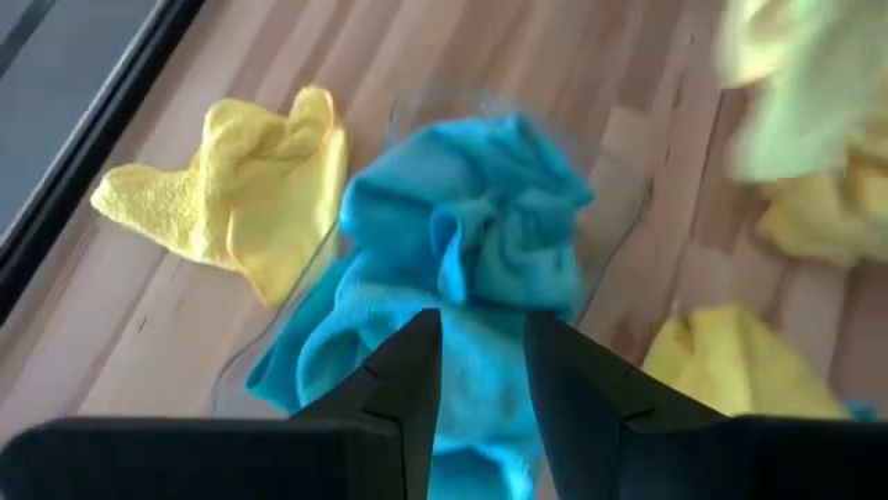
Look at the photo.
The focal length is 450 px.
Going 0.1 m along the direction the fingers point: short of the yellow cloth seen at (239,213) still? Yep
What's the fingertip-to-target distance if the target is the teal towel seen at (461,206)? (in m) Roughly is fine. 0.16 m away.
Looking at the gripper, is the yellow cloth seen at (239,213) off to its left or its right? Left, no doubt.
